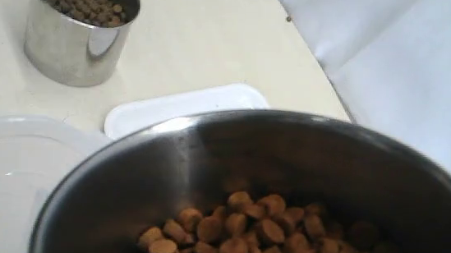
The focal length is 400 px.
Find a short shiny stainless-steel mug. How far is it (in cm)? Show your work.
Position in the image: (77, 53)
Opposite edges: (25, 39), (125, 39)
Span in pixels = 125 - 25 = 100 px
Real span ~ 8.4 cm
Depth = focal length * real span / span in pixels = 400 * 8.4 / 100 = 33.6 cm
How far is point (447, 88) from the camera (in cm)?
47.8
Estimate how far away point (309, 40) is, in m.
0.61
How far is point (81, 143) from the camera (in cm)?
16.9
